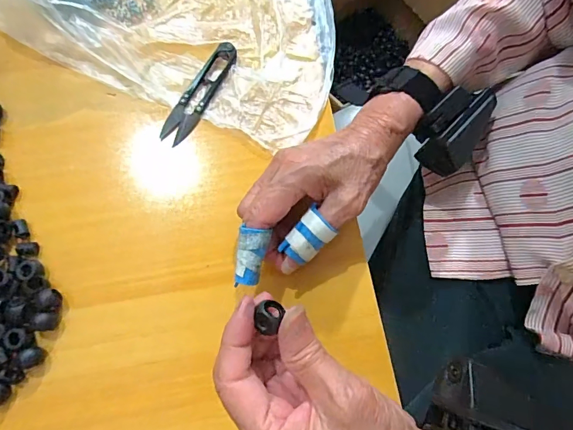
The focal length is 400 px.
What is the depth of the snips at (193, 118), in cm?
33.9
